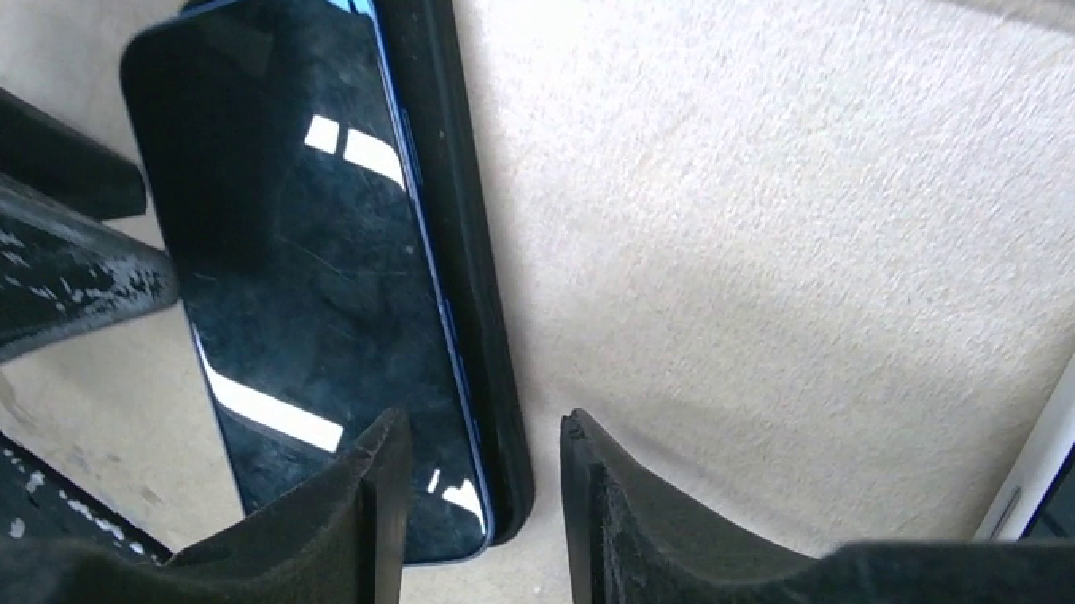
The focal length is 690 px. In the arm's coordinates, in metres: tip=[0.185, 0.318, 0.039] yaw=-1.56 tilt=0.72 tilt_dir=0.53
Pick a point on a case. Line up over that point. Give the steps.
Case: at (471, 278)
Going straight down, the gripper lands at: (534, 382)
Error right in the picture ≈ -0.012 m
Error up in the picture ≈ 0.027 m
Picture right, in the arm's axes = (cos(yaw), sin(yaw)) = (cos(-1.56), sin(-1.56)) = (0.011, -1.000)
Picture up, in the arm's axes = (-sin(yaw), cos(yaw)) = (1.000, 0.011)
Move = error right × picture right + error up × picture up = -0.012 × (0.011, -1.000) + 0.027 × (1.000, 0.011) = (0.027, 0.012) m
New position = tip + move = (0.185, 0.318) + (0.027, 0.012) = (0.212, 0.330) m
Distance to move = √(0.027² + 0.012²) = 0.030 m
Lined up already (within 0.02 m)? 0.030 ≥ 0.02, so no
